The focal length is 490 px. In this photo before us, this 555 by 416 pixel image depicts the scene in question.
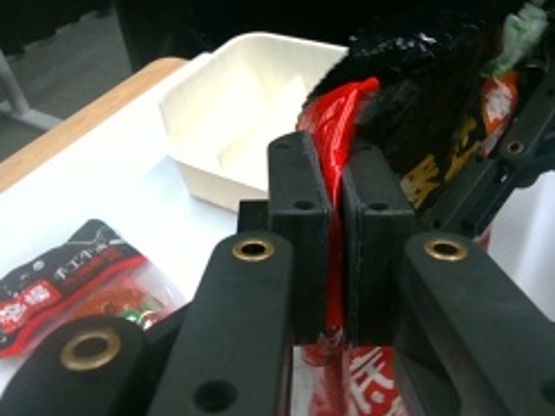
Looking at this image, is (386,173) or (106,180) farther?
(106,180)

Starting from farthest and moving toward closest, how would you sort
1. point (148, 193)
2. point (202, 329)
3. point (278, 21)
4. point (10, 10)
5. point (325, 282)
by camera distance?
point (10, 10) > point (278, 21) > point (148, 193) > point (325, 282) > point (202, 329)

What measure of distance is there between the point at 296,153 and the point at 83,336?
0.194 feet

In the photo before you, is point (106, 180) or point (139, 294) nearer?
point (139, 294)

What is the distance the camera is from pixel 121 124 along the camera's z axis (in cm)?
52.8

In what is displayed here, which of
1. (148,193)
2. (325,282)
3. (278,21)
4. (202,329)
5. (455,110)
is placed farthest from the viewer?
(278,21)

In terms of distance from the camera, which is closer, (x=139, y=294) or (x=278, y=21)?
(x=139, y=294)

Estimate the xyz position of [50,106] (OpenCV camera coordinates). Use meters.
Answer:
(-0.882, -0.397, 1.893)

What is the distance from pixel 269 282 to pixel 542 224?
363mm

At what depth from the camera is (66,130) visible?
0.55 metres

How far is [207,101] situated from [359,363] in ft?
1.14

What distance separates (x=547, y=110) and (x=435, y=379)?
0.12 metres

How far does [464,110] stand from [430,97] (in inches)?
0.98

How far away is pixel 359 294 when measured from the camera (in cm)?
8.7

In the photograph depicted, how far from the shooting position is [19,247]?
0.40 meters

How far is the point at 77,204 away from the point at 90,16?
2.40 metres

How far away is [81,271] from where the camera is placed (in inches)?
14.33

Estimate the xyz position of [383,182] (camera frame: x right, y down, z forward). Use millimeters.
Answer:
(20, -5, 91)

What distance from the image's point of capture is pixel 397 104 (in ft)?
0.40

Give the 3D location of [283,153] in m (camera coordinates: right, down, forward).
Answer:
(0.001, -0.012, 0.106)

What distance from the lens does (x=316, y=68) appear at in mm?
421

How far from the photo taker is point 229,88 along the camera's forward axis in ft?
1.46

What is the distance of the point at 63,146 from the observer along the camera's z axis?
1.704ft
